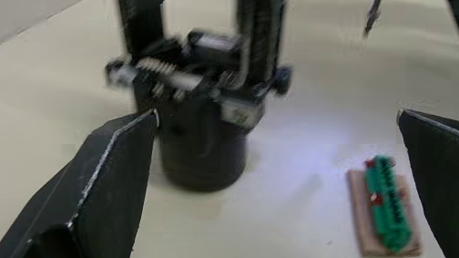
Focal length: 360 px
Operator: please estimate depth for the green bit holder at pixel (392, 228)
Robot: roughly 6.2 inches
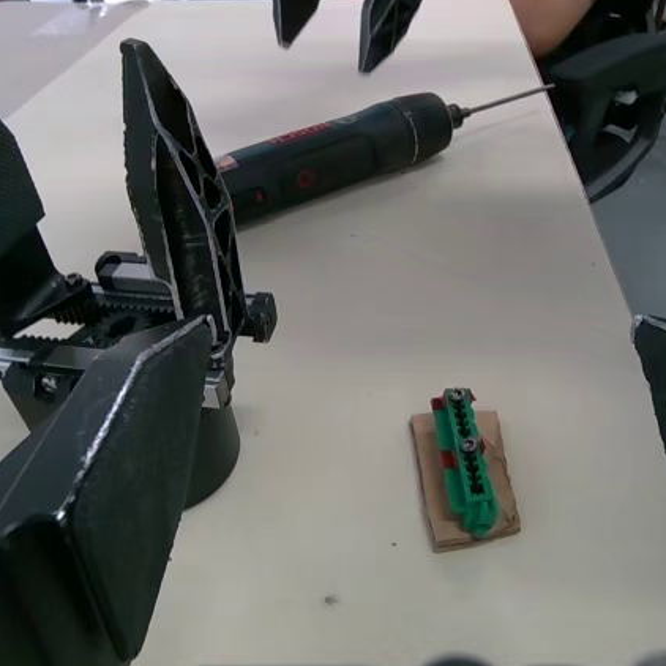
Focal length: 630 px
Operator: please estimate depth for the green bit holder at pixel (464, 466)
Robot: roughly 7.4 inches
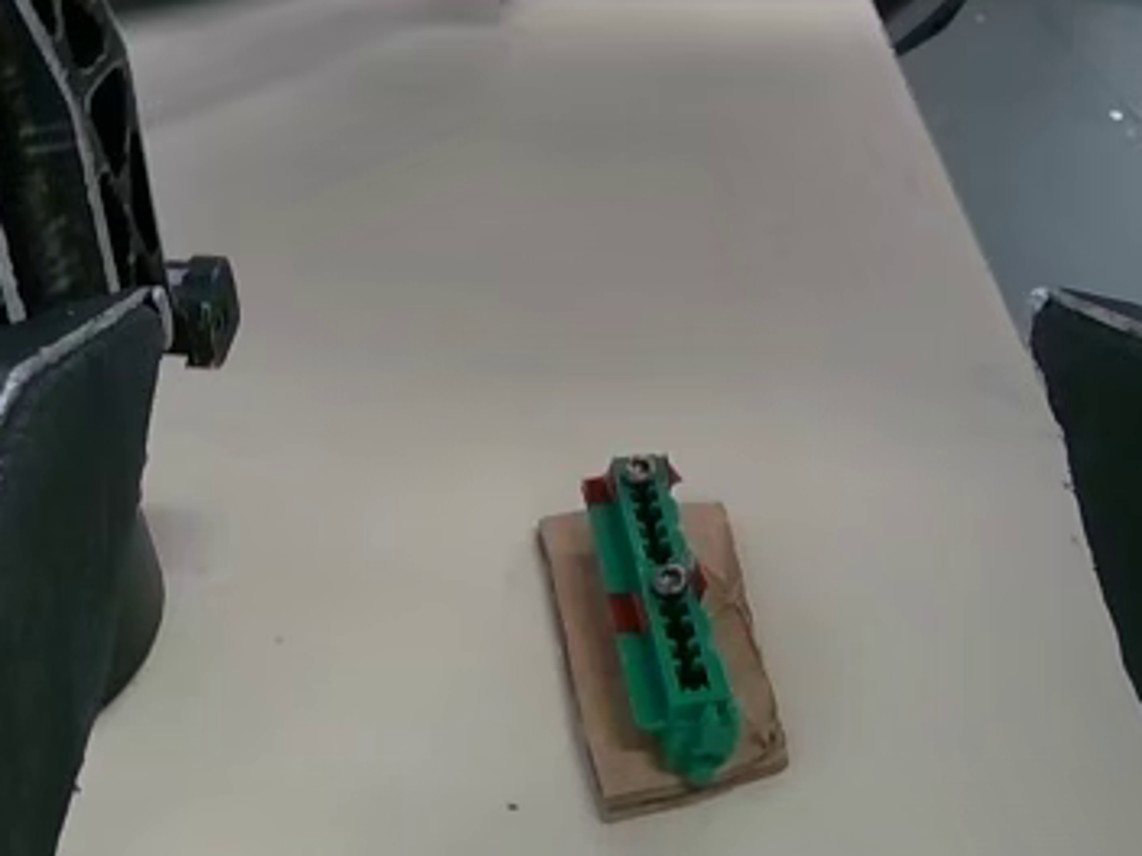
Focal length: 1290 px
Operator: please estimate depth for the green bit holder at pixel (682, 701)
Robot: roughly 6.6 inches
